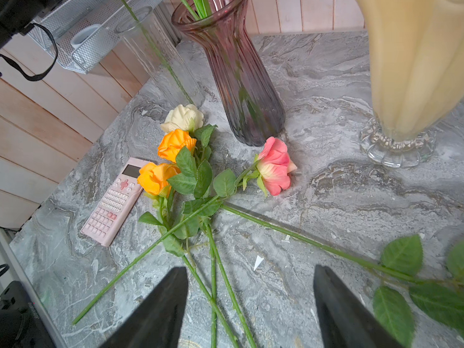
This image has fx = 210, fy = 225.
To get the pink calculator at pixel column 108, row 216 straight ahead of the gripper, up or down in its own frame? Move down.
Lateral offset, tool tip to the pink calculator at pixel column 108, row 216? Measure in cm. Just about 27.6 cm left.
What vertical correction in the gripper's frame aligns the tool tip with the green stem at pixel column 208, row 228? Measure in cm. Move 14.6 cm down.
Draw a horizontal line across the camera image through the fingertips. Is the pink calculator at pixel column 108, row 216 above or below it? The pink calculator at pixel column 108, row 216 appears above the fingertips in the camera image.
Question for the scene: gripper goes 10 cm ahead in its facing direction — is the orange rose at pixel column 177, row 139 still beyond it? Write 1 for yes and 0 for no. 1
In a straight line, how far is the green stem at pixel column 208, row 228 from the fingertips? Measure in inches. I estimate 9.5 in.
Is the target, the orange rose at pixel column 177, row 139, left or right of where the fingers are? Should be left.
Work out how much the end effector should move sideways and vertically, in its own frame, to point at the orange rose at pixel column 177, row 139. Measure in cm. Go 13.9 cm left and 5.6 cm down.
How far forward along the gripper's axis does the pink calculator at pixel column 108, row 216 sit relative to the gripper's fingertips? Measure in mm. Around 246 mm forward.
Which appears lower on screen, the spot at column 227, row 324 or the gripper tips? The spot at column 227, row 324 is lower in the photo.
